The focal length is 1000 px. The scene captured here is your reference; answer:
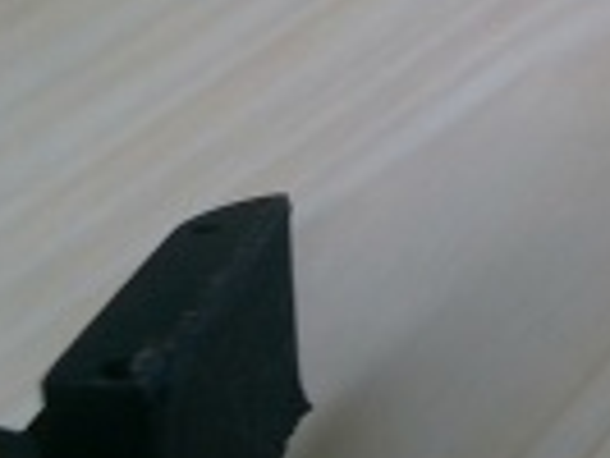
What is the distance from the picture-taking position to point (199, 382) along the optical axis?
0.07 m

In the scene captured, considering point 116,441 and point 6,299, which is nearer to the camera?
point 116,441

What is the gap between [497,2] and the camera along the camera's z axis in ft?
0.46

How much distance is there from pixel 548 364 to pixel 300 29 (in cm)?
6.0

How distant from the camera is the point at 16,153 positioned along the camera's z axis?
0.455ft

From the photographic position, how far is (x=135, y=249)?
0.425 ft

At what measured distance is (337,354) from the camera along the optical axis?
11.9 centimetres

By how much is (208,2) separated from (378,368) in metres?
0.06

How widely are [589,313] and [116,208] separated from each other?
0.06 m

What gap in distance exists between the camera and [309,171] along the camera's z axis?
13.1cm

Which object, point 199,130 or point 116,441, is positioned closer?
point 116,441

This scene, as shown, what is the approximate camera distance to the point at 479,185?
0.13 meters

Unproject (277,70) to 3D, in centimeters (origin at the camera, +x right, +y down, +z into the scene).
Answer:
(-0.3, -2.2, 14.0)

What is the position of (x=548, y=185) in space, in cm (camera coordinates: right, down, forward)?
(3.1, -0.6, 12.6)

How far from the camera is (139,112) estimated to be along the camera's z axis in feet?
0.46

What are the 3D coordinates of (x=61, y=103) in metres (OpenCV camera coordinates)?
(-0.032, -0.017, 0.142)

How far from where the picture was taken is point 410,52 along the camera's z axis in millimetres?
138

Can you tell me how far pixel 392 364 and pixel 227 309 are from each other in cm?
4.3

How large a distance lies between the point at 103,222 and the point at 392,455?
0.05m
